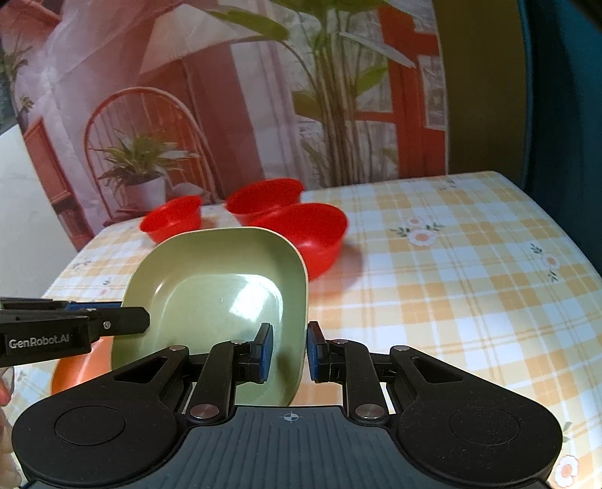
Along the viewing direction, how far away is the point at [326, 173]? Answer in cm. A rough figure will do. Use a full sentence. The point at [326, 173] lies at roughly 57 cm from the camera.
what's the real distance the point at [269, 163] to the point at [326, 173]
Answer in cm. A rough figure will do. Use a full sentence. Measured in 3D, the distance from the point at [269, 163] to the point at [326, 173] is 12 cm.
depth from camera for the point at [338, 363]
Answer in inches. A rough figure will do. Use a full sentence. From the viewpoint of this photo, the point at [338, 363] is 4 in away.
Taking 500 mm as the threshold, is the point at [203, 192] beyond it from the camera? Yes.
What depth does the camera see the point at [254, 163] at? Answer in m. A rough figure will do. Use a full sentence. The range from the camera to the point at [254, 163] is 0.59 m.
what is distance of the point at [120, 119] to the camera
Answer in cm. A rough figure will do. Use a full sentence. Looking through the camera, the point at [120, 119] is about 55 cm away.
